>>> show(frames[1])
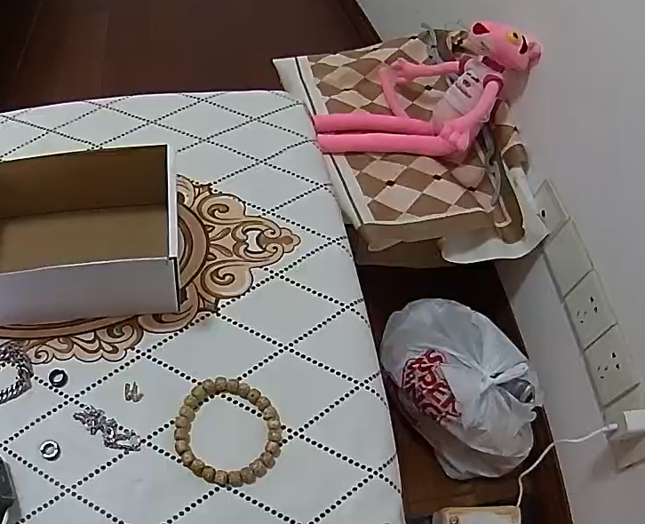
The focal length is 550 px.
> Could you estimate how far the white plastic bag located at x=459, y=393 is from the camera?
724 millimetres or so.
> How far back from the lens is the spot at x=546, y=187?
Around 839 millimetres.
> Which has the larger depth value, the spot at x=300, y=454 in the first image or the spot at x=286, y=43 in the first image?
Looks like the spot at x=286, y=43 in the first image.
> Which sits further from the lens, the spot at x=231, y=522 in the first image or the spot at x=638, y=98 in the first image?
That would be the spot at x=638, y=98 in the first image.
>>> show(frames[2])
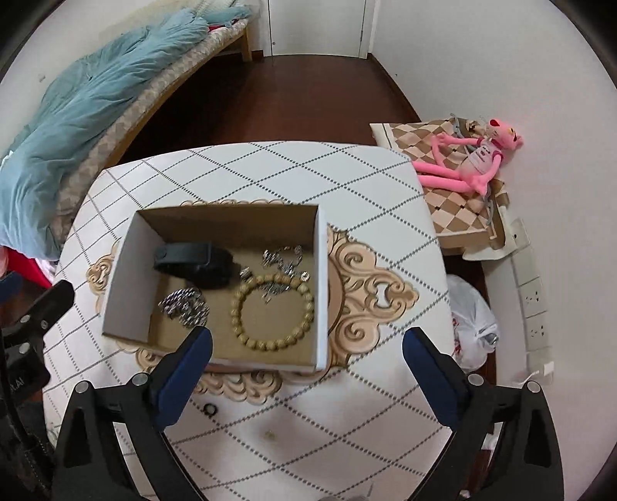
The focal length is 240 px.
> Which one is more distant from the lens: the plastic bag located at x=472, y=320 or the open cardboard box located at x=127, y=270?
The plastic bag, it's more distant.
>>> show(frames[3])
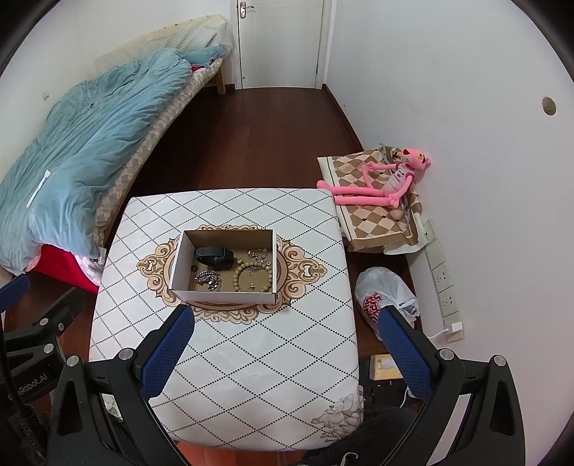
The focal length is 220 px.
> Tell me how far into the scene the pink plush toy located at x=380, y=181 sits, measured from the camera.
It's about 894 millimetres away.
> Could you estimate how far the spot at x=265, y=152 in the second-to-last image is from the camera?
Depth: 307 millimetres.
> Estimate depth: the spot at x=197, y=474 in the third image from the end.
That's 342 millimetres.
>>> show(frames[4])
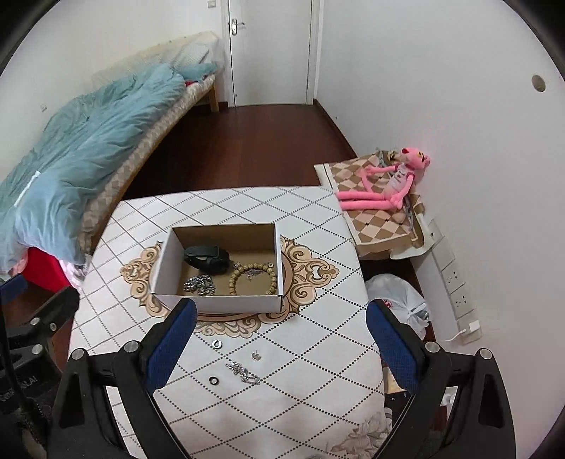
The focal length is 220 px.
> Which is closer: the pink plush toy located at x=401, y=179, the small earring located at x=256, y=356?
The small earring, by the look of it.
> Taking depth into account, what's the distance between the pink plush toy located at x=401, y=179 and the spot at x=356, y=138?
Looks like 706 millimetres.
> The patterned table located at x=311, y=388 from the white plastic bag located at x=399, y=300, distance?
They're about 513 millimetres apart.
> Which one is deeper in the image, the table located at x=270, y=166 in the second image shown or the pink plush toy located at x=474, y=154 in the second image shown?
The farther one is the pink plush toy.
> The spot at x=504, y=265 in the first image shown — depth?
The camera is 980 millimetres from the spot at x=504, y=265 in the first image shown.
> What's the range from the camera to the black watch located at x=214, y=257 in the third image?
399 millimetres, roughly.
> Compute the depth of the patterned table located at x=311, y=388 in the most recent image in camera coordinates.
251 millimetres.
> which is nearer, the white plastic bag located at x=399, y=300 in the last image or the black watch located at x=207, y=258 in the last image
The black watch, I think.
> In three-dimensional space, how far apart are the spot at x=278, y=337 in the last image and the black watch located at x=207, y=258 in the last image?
About 167 millimetres.
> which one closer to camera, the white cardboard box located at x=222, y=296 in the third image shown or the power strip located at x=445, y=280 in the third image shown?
Pretty sure it's the white cardboard box.
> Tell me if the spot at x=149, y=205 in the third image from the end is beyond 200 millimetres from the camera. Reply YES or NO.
YES
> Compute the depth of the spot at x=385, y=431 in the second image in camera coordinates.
Looks like 171 millimetres.
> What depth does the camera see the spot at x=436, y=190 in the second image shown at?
About 580 millimetres from the camera.
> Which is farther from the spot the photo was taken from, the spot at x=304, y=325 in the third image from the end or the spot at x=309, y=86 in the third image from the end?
The spot at x=309, y=86 in the third image from the end, it's more distant.
